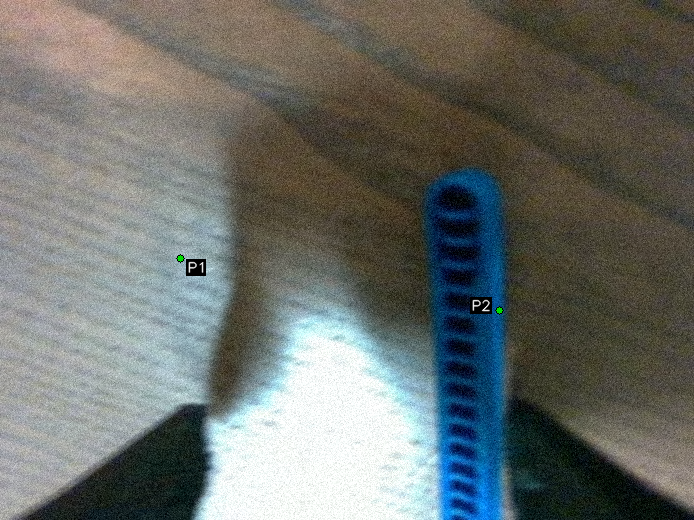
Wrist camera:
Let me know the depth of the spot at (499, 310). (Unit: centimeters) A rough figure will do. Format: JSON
{"result_cm": 9}
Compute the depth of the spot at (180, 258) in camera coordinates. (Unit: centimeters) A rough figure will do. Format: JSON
{"result_cm": 9}
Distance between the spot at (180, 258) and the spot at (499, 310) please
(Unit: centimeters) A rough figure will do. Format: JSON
{"result_cm": 6}
